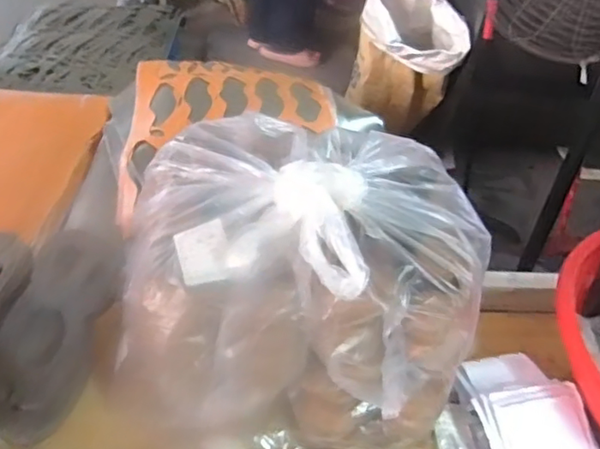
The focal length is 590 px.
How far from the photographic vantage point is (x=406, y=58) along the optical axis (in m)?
2.176

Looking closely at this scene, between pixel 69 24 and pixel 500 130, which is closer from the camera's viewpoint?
pixel 500 130

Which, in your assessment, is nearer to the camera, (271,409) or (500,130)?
(271,409)

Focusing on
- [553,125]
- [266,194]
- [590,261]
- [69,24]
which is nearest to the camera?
[266,194]

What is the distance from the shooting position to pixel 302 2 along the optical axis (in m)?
2.636

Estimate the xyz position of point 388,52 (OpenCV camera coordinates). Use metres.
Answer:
(0.334, -0.646, 2.175)

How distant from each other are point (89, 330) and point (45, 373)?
0.067 metres

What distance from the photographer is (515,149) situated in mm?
2278

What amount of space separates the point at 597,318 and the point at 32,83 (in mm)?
2074

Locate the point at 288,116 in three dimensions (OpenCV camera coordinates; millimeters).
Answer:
(-32, -306, 1646)

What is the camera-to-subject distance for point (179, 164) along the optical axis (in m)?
0.703

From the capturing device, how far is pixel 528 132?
223.2 cm

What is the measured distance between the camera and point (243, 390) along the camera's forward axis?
62.0cm

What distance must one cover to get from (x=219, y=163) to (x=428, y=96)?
5.961 ft

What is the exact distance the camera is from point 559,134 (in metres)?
2.153

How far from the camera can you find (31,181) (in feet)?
5.291

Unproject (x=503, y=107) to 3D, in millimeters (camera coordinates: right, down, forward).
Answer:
(792, -455, 2262)

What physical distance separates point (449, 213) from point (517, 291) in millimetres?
347

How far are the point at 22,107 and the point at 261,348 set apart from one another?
5.231 ft

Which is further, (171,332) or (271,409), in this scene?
(271,409)

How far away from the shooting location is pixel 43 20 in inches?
102.62

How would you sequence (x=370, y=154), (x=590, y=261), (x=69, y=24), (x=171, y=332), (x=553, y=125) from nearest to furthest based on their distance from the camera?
(x=171, y=332), (x=370, y=154), (x=590, y=261), (x=553, y=125), (x=69, y=24)

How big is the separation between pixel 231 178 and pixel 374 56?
5.605 ft
